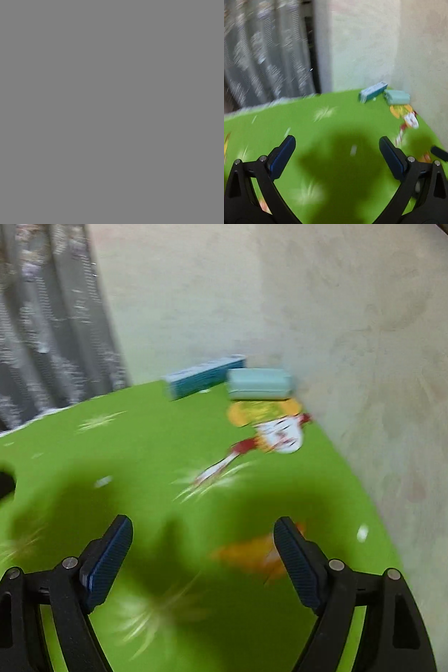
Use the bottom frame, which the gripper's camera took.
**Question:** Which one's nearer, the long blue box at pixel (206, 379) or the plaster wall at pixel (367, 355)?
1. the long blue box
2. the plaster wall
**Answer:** 2. the plaster wall

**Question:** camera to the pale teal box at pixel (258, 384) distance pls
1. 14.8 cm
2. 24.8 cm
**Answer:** 2. 24.8 cm

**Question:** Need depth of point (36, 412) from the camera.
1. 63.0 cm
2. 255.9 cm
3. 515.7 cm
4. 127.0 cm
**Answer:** 1. 63.0 cm

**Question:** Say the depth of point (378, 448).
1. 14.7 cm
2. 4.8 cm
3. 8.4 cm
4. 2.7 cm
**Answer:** 1. 14.7 cm

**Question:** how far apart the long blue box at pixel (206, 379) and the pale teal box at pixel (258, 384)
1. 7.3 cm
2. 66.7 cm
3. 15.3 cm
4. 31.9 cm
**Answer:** 1. 7.3 cm

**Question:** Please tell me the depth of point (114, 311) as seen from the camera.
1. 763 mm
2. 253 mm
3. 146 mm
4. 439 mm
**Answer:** 2. 253 mm

